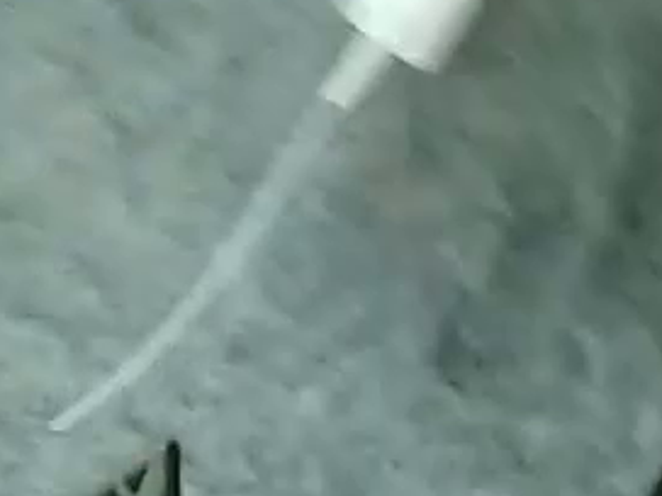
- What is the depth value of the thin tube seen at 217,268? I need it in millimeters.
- around 240mm
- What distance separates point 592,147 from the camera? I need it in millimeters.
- around 224mm
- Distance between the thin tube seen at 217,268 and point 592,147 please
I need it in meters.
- around 0.083m
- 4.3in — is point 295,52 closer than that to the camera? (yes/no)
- no
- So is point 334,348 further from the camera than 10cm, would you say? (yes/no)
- yes
